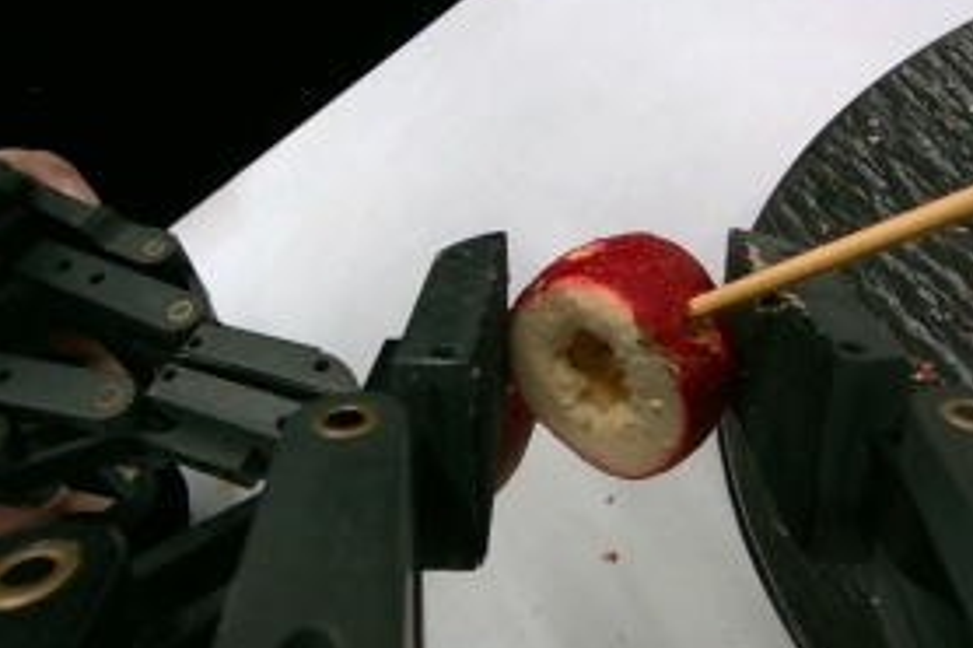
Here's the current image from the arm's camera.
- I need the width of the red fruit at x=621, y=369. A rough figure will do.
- Something like 3 centimeters.
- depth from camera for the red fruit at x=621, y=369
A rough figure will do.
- About 9 centimeters from the camera.
